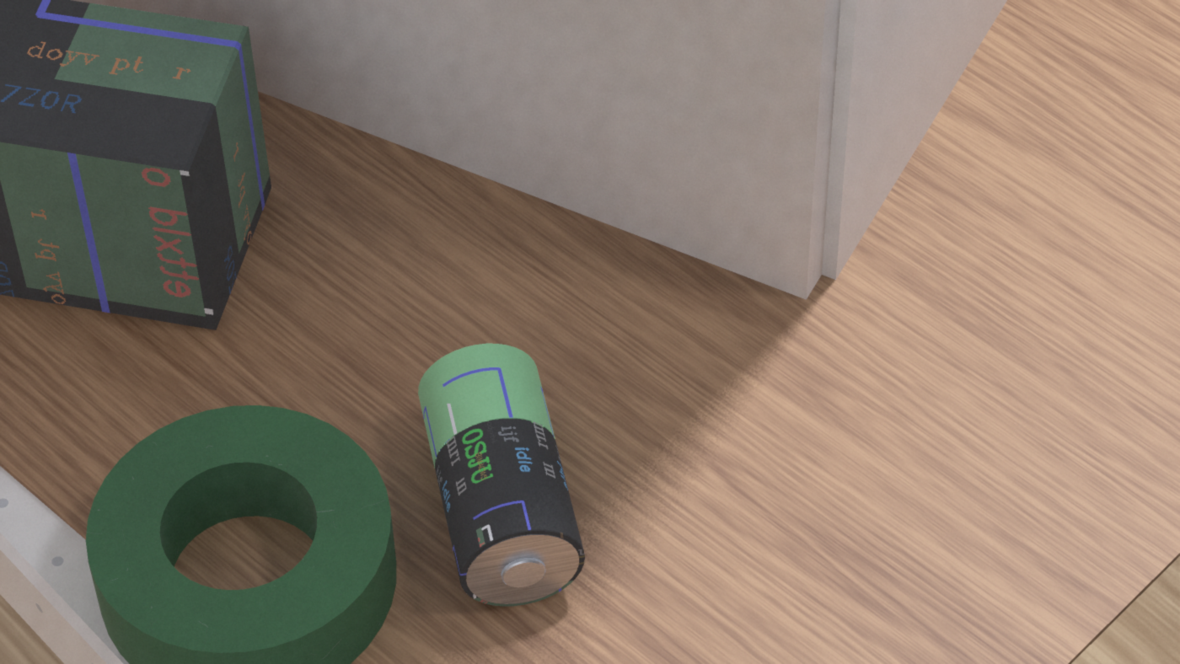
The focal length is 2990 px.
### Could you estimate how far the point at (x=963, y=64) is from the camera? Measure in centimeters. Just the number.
71.1

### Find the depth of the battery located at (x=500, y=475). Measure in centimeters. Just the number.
60.7

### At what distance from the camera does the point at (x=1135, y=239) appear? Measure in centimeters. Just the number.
67.9

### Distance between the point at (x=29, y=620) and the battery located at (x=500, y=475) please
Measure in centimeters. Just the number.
11.5

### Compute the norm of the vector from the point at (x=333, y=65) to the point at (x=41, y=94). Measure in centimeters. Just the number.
7.9

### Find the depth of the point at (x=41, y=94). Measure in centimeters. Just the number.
63.8

